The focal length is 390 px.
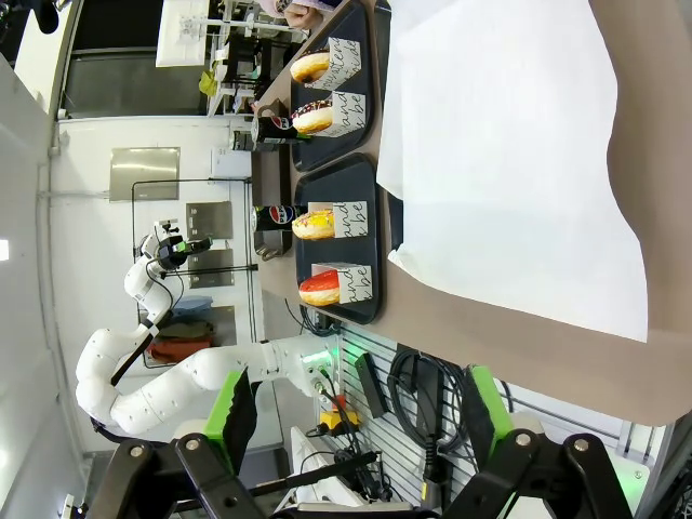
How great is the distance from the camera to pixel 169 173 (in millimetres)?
3434

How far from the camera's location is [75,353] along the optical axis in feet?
10.717

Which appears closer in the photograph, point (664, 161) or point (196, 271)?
point (664, 161)

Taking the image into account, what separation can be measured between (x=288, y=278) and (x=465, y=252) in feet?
2.018

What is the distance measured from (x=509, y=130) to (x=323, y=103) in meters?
0.327

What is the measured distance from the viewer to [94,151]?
124.49 inches

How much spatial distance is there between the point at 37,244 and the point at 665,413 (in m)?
4.022

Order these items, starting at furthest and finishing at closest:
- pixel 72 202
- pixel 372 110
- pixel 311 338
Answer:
pixel 72 202 → pixel 311 338 → pixel 372 110

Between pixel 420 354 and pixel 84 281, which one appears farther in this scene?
pixel 84 281

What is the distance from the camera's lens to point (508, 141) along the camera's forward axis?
0.313m

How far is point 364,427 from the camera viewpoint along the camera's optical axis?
2.870ft

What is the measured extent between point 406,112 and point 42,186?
3823 mm

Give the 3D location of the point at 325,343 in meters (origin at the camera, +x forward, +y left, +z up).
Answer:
(1.031, 0.037, -0.189)

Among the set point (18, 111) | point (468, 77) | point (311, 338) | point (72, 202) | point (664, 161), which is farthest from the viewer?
point (72, 202)

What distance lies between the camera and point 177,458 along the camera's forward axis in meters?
0.091

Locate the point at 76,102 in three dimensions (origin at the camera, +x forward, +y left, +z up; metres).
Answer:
(3.108, 2.677, 1.721)

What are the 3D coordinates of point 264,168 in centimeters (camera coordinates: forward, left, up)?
(91.6, 18.2, 24.9)

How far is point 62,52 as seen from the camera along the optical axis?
276.0cm

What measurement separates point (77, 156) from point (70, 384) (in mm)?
2278

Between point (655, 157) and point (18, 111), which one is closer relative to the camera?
point (655, 157)

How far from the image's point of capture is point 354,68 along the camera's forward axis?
1.785 feet

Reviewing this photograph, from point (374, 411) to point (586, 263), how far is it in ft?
2.128

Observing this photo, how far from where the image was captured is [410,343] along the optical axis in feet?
1.666
